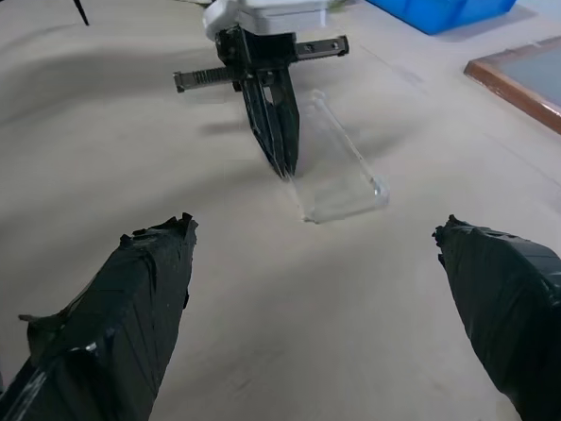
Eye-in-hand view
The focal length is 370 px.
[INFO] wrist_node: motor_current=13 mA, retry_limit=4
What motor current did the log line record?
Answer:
13 mA
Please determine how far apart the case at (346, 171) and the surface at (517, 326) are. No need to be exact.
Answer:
The vector from the case at (346, 171) to the surface at (517, 326) has a length of 8 inches.
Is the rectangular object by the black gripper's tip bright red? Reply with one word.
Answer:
No
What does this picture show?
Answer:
It shows a black robotic gripper touching or nearly touching a clear rectangular object on a pale surface, with two dark gripper fingers in the foreground.
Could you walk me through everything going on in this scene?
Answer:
A black gripper attached to a white robot arm reaches down to a clear, rectangular plastic-looking object on a pale tabletop. Two dark, wrapped fingers poke in from the lower corners, probably belonging to the gripper that carries the camera. Part of a blue container and a brown-edged flat object show near the upper right.
